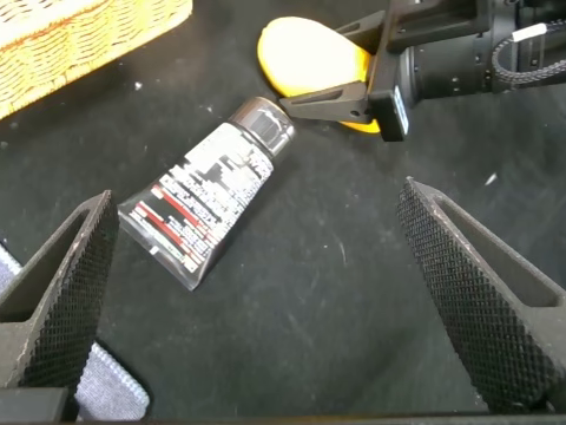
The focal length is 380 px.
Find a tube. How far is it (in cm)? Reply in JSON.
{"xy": [178, 217], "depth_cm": 25.4}
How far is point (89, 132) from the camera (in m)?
0.27
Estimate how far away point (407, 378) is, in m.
0.27
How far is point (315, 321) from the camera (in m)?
0.27
